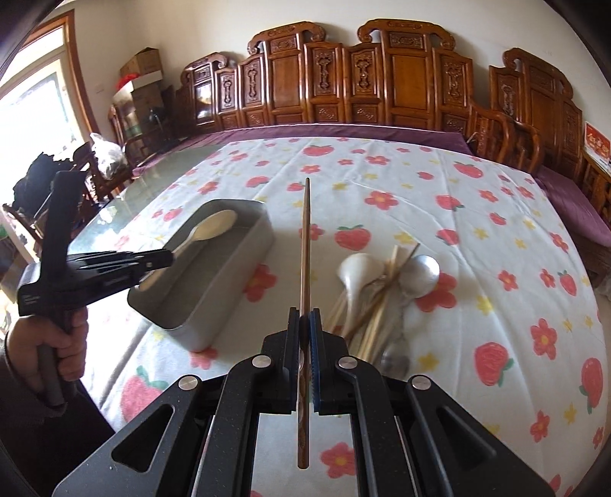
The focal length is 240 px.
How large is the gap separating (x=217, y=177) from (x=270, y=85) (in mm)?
1043

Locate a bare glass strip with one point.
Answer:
(115, 214)

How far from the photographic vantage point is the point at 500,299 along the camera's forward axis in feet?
0.681

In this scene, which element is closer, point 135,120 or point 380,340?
point 380,340

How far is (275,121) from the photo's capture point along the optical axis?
1.270 m

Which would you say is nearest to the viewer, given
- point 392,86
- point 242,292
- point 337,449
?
point 337,449

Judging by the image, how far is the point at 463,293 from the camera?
0.226 metres

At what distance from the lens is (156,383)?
198 mm

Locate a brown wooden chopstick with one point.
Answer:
(304, 245)

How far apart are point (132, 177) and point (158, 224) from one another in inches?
56.13

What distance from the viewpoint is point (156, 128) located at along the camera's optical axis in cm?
136.7

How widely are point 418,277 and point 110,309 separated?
0.450 metres

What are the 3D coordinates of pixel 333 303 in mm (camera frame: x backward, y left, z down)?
(-249, -31, 49)

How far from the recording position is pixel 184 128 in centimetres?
155.2

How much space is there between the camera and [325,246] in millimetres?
313

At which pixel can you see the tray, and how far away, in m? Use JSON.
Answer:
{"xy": [229, 291], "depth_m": 0.249}

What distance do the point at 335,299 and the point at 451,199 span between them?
290mm

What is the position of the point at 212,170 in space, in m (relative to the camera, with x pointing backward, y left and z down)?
(-0.577, 0.250, -0.238)

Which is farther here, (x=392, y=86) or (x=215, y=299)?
(x=392, y=86)

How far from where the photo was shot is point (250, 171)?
20.50 inches
